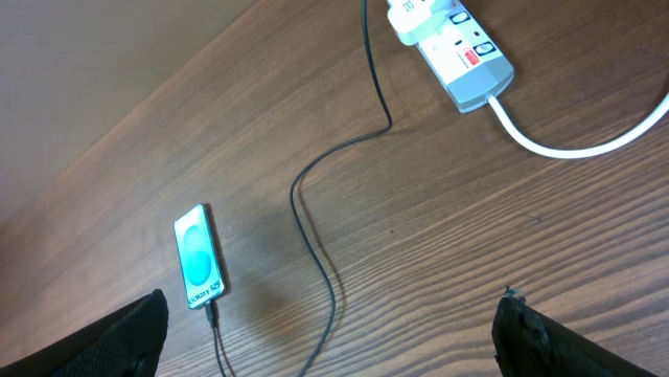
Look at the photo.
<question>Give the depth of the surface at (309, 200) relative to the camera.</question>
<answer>443 millimetres</answer>
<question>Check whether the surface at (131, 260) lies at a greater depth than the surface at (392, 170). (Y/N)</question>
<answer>Y</answer>
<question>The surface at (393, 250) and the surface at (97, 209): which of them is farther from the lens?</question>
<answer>The surface at (97, 209)</answer>
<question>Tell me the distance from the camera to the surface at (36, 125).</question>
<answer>662 millimetres</answer>
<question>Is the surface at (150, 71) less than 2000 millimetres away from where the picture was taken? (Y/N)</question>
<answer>Y</answer>
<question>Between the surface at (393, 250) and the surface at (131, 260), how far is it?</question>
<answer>463 millimetres</answer>
